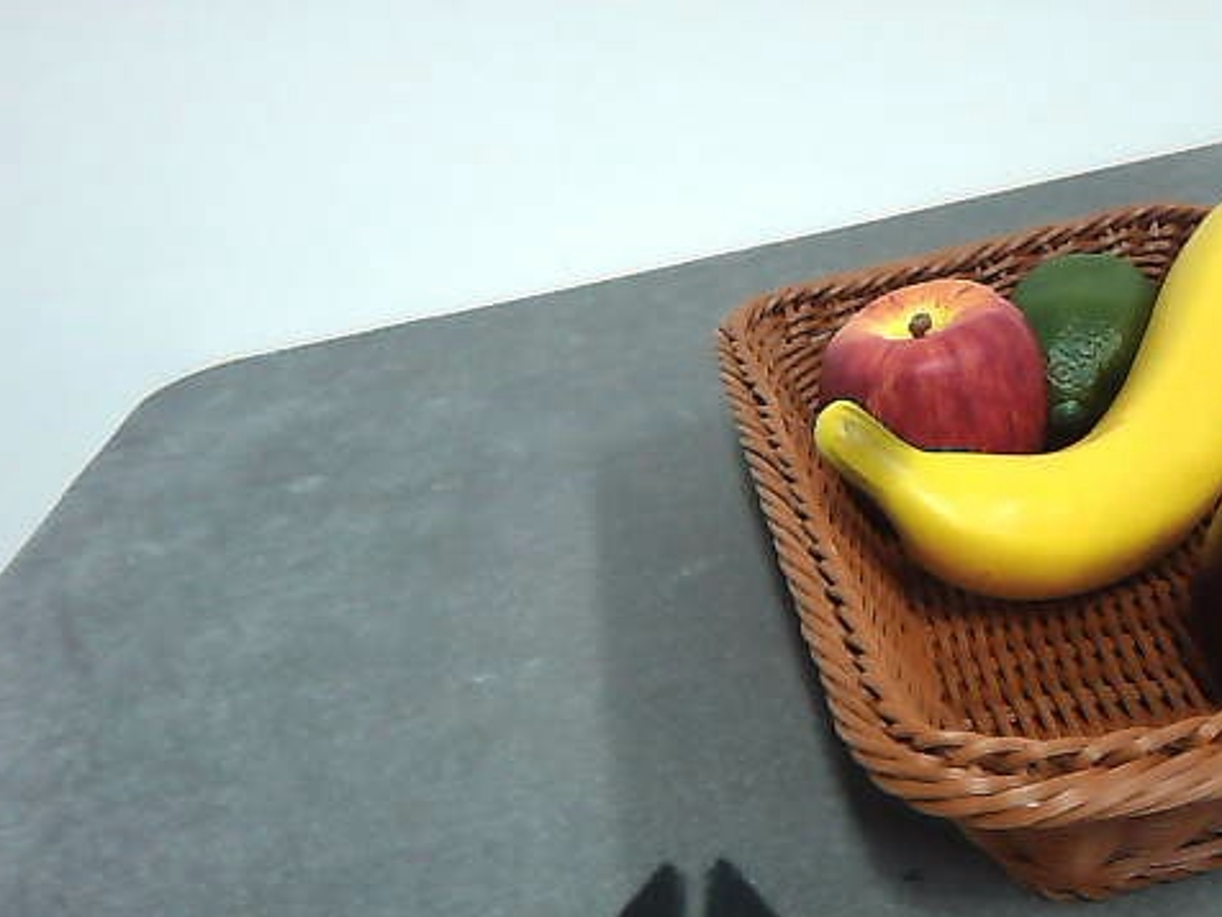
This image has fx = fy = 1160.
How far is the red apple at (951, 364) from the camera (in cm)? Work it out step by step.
Real span ≈ 6.6 cm
Edge pixels: (822, 364), (1046, 364)
Span in pixels = 1046 − 822 = 224 px
Distance = focal length × real span ÷ span in pixels = 1160 × 6.6 ÷ 224 = 34.2 cm
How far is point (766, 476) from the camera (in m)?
0.324
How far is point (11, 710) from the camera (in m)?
0.414
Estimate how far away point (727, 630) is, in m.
0.372
